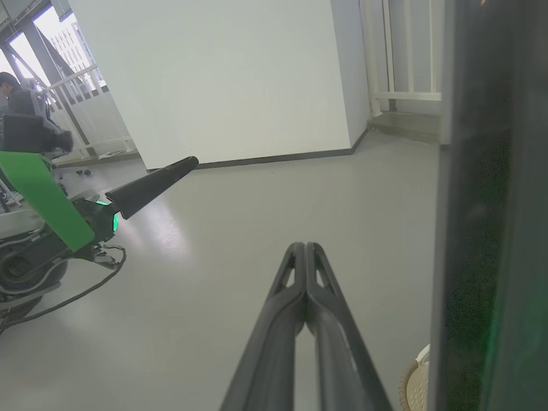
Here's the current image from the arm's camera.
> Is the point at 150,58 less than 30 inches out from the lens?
No.
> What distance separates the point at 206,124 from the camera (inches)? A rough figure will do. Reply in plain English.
The point at 206,124 is at a depth of 83 inches.
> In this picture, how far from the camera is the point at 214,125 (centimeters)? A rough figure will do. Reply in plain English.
Along the camera's viewing axis, the point at 214,125 is 207 centimeters out.
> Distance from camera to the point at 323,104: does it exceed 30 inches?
Yes.
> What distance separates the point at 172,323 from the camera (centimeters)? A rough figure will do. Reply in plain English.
The depth of the point at 172,323 is 77 centimeters.
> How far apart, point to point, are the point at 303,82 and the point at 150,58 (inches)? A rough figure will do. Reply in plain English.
In the real scene, the point at 303,82 and the point at 150,58 are separated by 44 inches, point to point.
